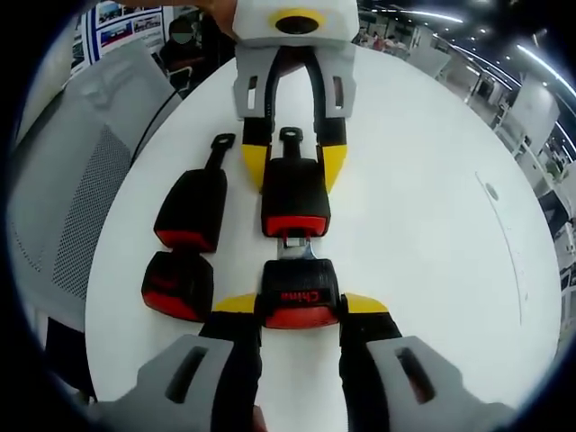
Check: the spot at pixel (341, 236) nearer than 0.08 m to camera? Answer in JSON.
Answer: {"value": false}
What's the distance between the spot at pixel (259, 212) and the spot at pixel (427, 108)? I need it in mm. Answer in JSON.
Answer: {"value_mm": 497}
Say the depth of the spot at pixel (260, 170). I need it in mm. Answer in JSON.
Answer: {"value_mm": 158}
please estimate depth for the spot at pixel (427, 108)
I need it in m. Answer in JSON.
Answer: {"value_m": 0.345}
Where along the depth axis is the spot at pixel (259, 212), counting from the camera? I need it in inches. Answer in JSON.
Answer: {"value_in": 6.9}
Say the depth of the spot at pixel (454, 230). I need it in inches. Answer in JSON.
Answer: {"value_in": 7.1}
